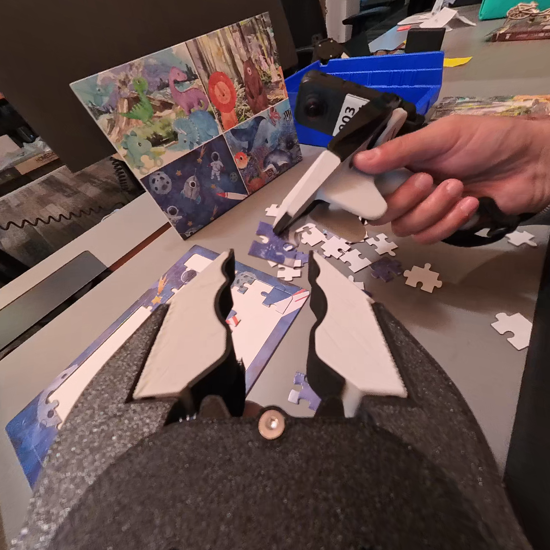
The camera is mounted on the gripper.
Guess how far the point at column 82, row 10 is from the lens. 27.8 cm
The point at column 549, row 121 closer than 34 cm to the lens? yes
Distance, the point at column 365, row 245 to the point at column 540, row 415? 21.5 cm
